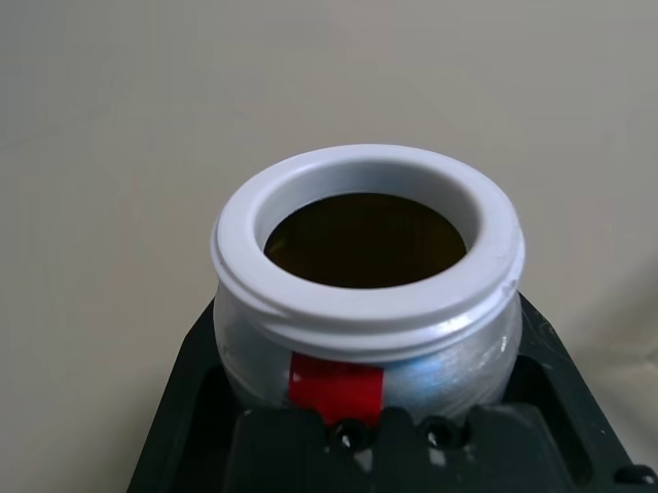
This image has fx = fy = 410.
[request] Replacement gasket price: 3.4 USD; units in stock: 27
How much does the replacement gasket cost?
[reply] 3.4 USD
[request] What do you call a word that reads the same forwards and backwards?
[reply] A palindrome
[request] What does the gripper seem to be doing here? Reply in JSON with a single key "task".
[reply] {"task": "holding a silver, round container with a white rim"}
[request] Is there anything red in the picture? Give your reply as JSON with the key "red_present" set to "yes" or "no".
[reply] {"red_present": "yes"}
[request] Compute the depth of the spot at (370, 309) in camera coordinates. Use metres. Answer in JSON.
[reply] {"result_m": 0.064}
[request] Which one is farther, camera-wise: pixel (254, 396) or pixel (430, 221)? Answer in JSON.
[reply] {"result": "pixel (430, 221)"}
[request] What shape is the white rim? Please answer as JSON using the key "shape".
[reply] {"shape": "ring"}
